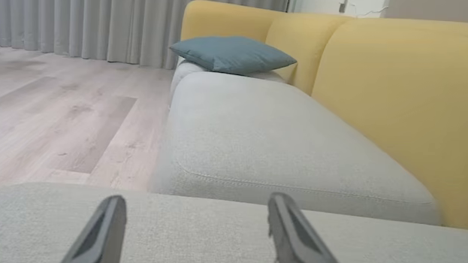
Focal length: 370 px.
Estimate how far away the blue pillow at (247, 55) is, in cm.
184.0
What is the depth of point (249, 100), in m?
1.127
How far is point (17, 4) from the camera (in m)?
3.472
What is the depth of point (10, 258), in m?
0.342
